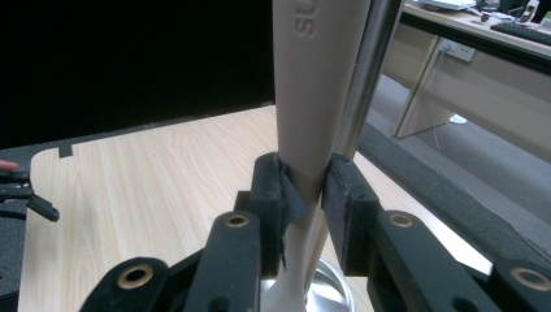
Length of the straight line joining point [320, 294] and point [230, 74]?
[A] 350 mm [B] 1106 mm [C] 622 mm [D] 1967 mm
[C] 622 mm
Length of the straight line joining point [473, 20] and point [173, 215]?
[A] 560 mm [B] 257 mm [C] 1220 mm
[C] 1220 mm
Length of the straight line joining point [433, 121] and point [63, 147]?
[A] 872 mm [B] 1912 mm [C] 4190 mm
[B] 1912 mm
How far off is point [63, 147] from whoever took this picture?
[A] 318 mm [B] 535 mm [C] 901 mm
[B] 535 mm
